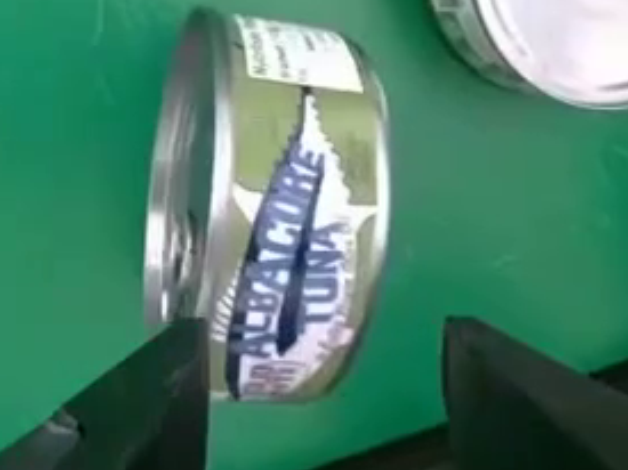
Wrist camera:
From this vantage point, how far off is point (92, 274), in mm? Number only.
206
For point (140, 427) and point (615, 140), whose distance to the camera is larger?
point (615, 140)
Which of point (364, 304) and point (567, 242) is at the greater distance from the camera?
point (567, 242)
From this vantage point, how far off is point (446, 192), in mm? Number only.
227
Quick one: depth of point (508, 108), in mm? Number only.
224
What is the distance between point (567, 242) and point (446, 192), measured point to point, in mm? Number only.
47
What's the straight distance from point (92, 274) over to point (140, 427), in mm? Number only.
144
